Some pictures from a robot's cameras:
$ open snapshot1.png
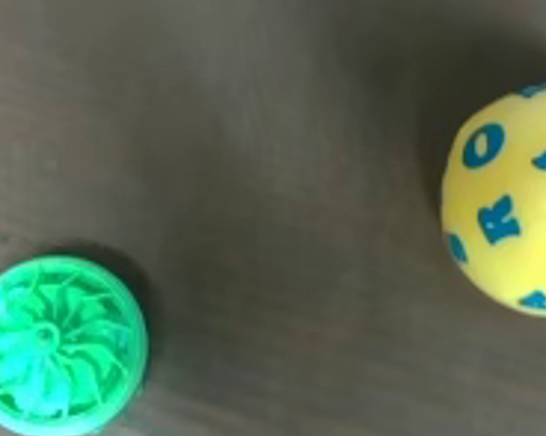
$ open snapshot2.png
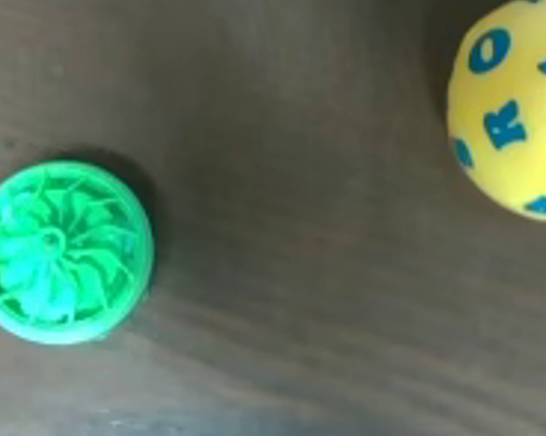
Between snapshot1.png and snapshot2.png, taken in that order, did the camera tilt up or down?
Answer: down
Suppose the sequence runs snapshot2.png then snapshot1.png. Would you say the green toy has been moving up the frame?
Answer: no
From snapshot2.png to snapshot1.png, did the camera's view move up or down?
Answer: up
